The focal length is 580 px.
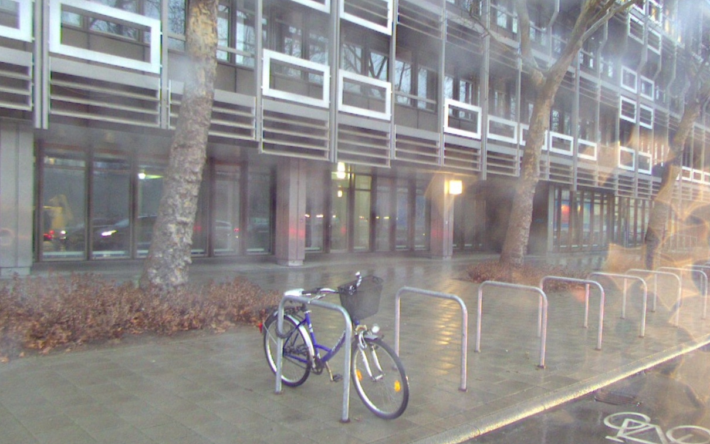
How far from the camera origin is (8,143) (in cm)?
1163

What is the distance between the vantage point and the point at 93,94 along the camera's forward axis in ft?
40.8

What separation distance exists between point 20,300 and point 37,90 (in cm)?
485

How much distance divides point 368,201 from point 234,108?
1049 centimetres

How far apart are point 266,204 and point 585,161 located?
1485cm

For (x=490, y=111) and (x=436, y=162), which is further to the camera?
(x=490, y=111)

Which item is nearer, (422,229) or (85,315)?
(85,315)

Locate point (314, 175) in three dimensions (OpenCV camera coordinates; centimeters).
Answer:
(-151, -167, 2163)

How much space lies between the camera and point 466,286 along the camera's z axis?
44.0ft

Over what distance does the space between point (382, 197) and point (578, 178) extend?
9.11 m

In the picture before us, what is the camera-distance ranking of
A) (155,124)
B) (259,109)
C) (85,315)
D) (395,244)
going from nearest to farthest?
(85,315) → (155,124) → (259,109) → (395,244)

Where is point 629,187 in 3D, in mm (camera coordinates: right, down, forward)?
(14207, -1715, 30764)

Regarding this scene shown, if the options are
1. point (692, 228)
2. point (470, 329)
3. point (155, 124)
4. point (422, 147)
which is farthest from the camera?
point (692, 228)

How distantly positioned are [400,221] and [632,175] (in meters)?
13.4

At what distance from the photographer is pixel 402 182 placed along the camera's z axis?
26.8 meters

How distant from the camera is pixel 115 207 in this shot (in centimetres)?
2615

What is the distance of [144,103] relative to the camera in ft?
43.5

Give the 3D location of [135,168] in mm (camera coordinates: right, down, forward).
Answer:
(-6167, -1442, 16208)

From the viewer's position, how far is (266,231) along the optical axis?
23.3 m

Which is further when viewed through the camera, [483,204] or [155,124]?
[483,204]

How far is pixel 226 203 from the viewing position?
63.3 feet

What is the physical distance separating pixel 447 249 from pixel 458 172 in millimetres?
3101

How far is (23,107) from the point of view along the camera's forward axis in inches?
412
